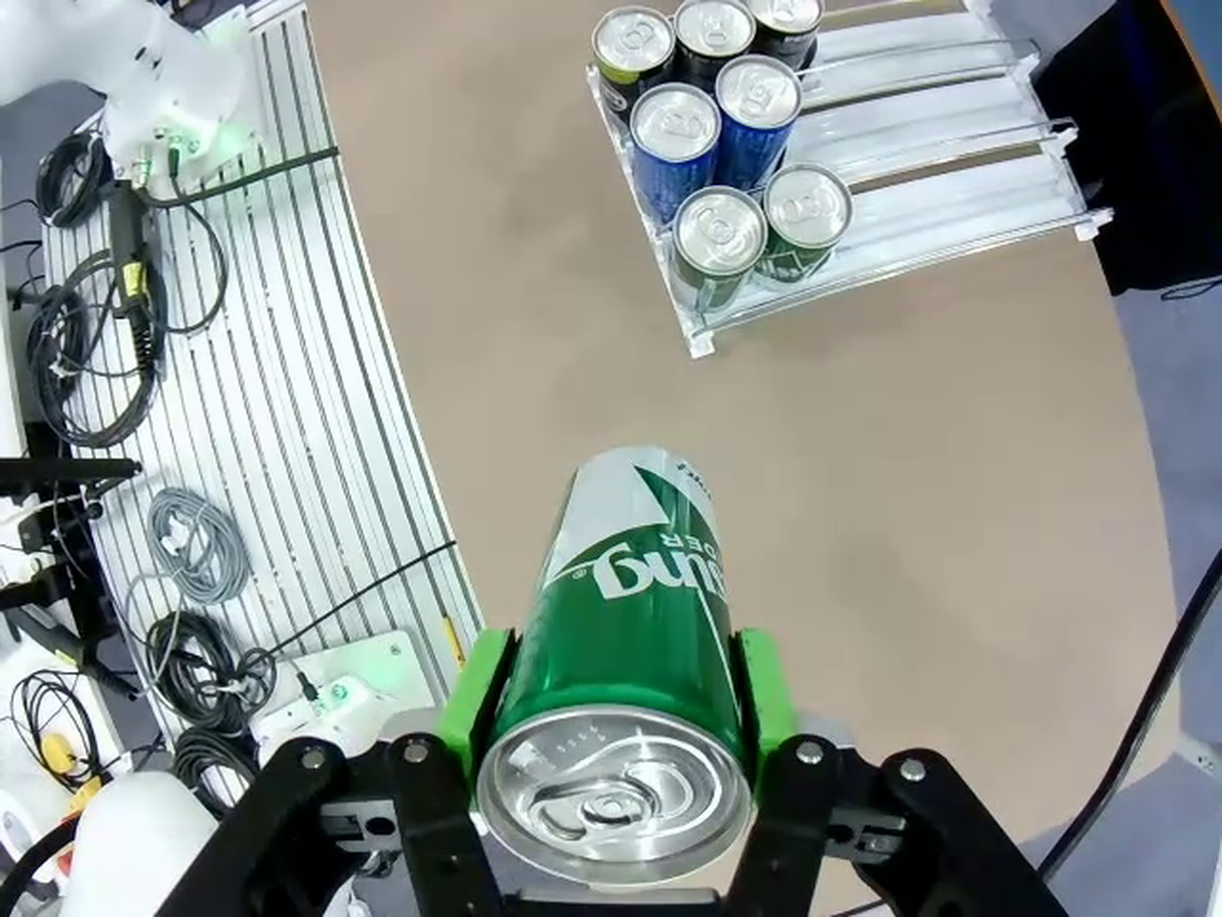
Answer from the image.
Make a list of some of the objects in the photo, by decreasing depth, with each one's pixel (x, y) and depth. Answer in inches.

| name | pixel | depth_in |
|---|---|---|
| black coiled cable | [41, 702] | 28.0 |
| gray coiled cable | [212, 568] | 27.3 |
| black coiled cable | [71, 178] | 27.3 |
| black coiled cable | [197, 751] | 27.2 |
| black coiled cable | [201, 679] | 26.9 |
| black coiled cable | [62, 312] | 26.8 |
| white wire rack | [291, 413] | 26.6 |
| white wire rack | [946, 146] | 18.4 |
| black soda can | [632, 46] | 14.6 |
| black soda can | [711, 35] | 14.4 |
| blue soda can | [674, 128] | 14.1 |
| blue soda can | [758, 98] | 13.8 |

